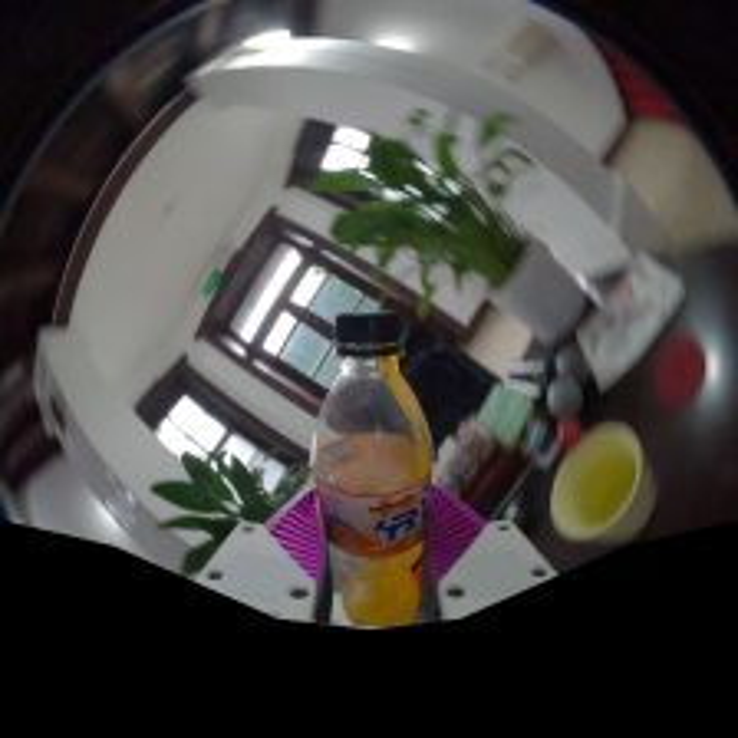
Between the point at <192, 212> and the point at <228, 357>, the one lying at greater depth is the point at <228, 357>.
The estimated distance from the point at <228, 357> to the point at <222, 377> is 0.9ft.
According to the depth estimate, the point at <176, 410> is 10.3ft from the camera.
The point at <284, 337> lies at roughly 11.6ft from the camera.
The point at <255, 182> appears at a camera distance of 9.3ft.
